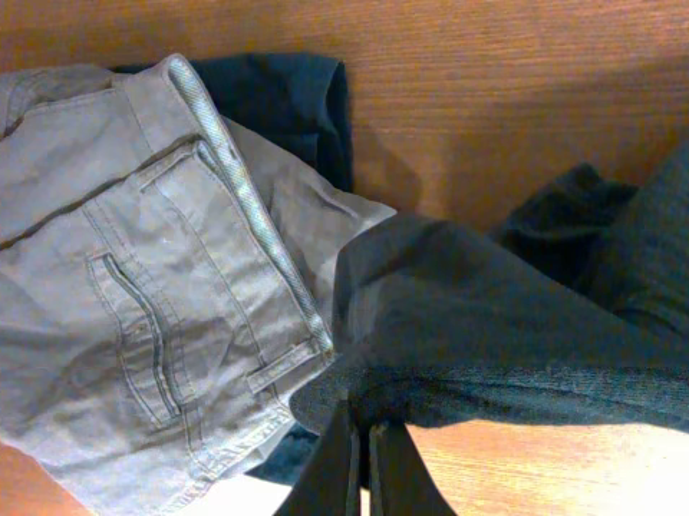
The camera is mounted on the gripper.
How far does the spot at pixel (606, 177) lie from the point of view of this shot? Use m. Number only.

0.279

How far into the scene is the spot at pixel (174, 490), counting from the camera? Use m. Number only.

0.288

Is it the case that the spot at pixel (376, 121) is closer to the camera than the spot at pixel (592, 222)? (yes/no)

no

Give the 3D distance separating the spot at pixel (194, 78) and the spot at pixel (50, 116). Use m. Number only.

0.092

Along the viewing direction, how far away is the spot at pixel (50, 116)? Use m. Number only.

0.300

